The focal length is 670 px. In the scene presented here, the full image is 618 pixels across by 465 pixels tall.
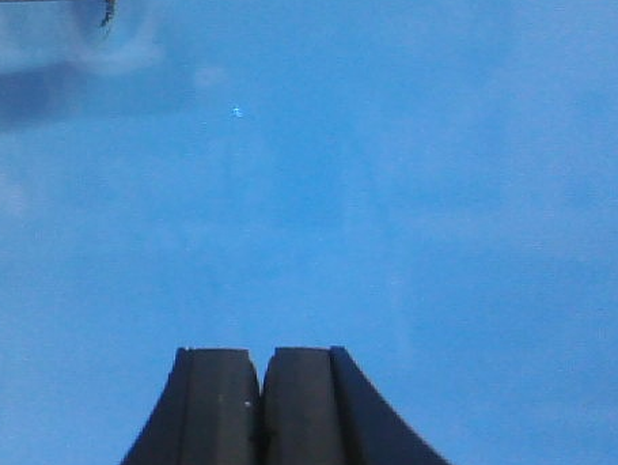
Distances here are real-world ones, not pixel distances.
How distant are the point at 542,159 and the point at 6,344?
0.314 m

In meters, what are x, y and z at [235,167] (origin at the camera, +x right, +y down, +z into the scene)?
(-0.038, -0.034, 0.348)

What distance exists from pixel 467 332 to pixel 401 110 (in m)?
0.134

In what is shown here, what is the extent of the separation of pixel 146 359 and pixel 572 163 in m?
0.256

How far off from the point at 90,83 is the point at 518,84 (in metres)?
0.211

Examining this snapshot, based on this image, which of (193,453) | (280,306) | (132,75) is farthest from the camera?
(280,306)

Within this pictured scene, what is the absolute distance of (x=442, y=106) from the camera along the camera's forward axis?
34.0 cm

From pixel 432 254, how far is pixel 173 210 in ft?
0.465

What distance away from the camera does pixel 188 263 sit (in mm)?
367

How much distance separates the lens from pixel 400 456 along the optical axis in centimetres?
8.6

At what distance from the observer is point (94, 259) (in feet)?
1.197

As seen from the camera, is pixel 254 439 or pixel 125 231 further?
pixel 125 231

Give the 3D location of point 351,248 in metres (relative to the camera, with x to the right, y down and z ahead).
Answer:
(0.023, 0.008, 0.366)

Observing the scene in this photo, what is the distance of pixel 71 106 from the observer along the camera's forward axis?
0.333 metres

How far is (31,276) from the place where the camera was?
1.208 ft

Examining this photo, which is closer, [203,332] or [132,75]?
[132,75]

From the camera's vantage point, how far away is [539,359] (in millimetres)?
397

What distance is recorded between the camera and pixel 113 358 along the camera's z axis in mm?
389

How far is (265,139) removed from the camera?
0.343 m

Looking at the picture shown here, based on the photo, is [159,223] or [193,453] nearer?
[193,453]

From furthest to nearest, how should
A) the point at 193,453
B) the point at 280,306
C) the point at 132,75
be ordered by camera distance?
the point at 280,306, the point at 132,75, the point at 193,453

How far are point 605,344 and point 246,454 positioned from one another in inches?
13.99

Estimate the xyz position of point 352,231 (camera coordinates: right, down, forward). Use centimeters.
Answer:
(2.3, 0.0, 36.3)
